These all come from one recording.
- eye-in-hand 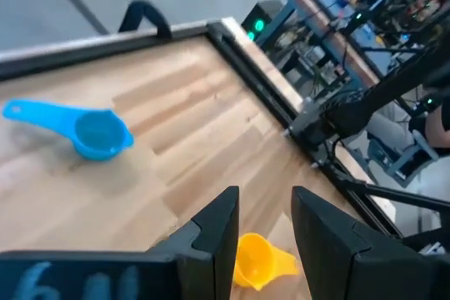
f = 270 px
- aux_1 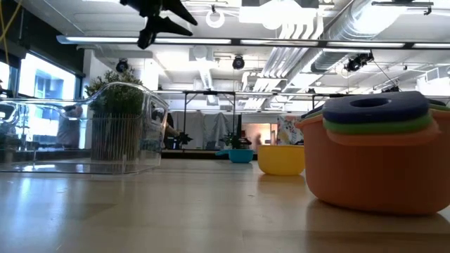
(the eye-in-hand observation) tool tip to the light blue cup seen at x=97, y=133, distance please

321 mm

